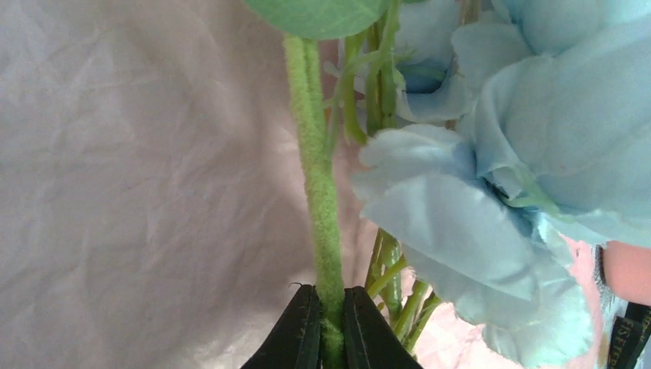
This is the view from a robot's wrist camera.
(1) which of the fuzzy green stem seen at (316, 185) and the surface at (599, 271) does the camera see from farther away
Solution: surface at (599, 271)
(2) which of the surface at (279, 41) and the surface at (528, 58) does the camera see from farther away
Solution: surface at (279, 41)
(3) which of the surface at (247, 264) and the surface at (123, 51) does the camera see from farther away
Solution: surface at (247, 264)
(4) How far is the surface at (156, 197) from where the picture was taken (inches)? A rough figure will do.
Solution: 3
